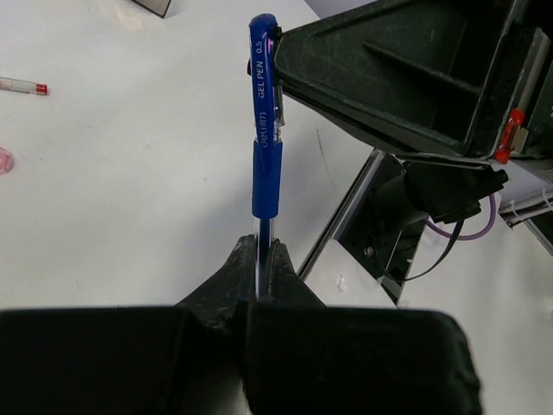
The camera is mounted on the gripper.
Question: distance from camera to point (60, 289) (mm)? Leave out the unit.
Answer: 261

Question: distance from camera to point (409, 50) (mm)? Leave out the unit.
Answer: 130

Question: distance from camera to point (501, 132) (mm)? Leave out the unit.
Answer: 128

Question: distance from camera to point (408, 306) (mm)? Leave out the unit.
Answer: 458

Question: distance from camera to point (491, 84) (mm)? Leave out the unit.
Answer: 133

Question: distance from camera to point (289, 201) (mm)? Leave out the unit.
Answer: 414

